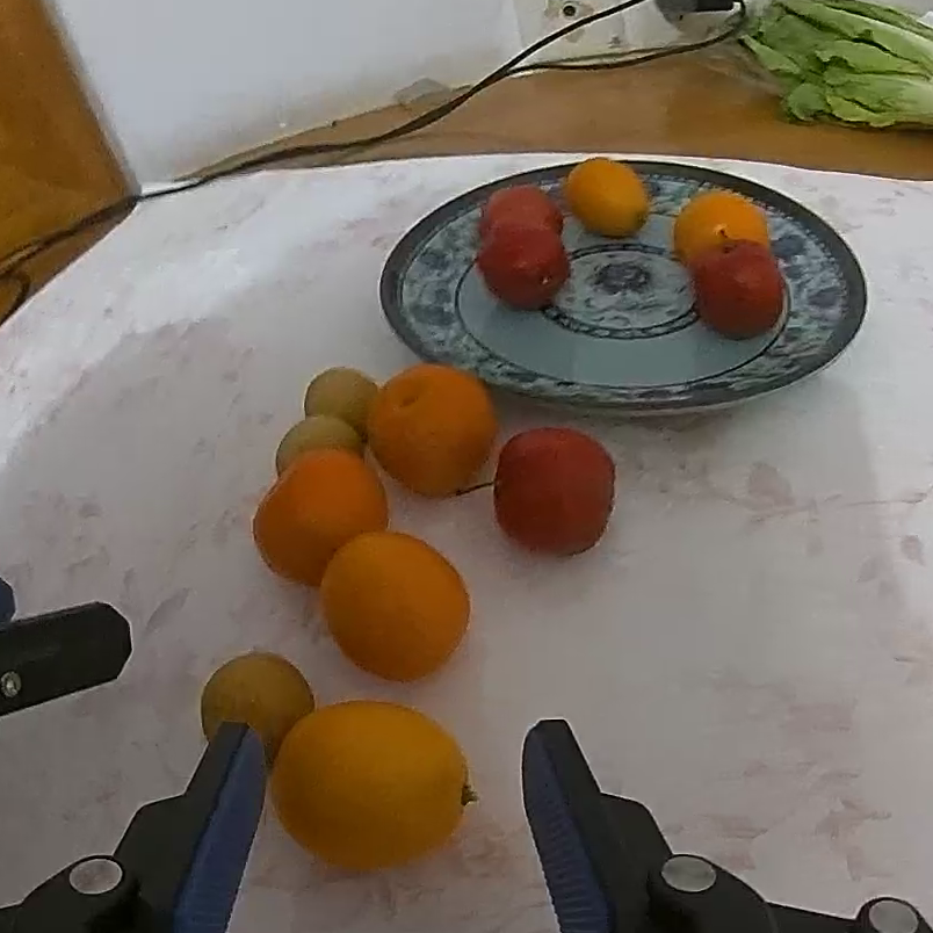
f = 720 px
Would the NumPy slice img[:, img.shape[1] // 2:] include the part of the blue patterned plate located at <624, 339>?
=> Yes.
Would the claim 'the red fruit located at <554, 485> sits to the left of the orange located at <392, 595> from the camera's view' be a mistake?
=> Yes.
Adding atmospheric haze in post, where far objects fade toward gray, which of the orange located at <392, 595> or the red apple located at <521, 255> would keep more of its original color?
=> The orange.
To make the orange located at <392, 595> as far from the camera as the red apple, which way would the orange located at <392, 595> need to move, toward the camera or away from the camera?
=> Away from the camera.
